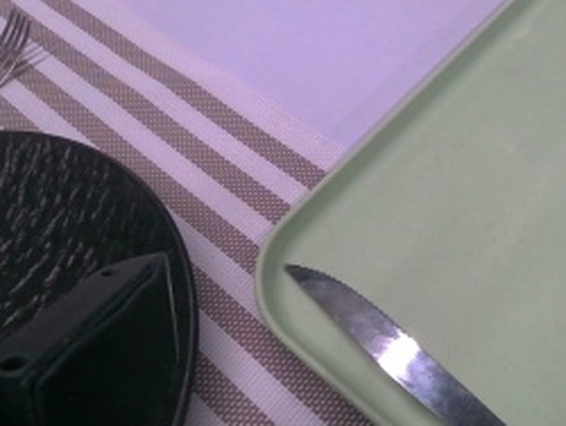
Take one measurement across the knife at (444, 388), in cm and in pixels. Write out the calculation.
Actual size: about 1.3 cm
Opposite edges: (428, 407), (454, 379)
Apparent size = sqrt((454 - 428)^2 + (407 - 379)^2) = 38 px
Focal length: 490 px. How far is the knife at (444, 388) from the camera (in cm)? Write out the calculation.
Depth = focal length * actual size / apparent size = 490 * 1.3 / 38 = 16.8 cm
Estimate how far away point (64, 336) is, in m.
0.07
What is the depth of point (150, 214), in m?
0.19
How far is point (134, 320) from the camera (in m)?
0.08
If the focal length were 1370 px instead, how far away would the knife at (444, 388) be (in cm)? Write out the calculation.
Depth = focal length * actual size / apparent size = 1370 * 1.3 / 38 = 46.9 cm
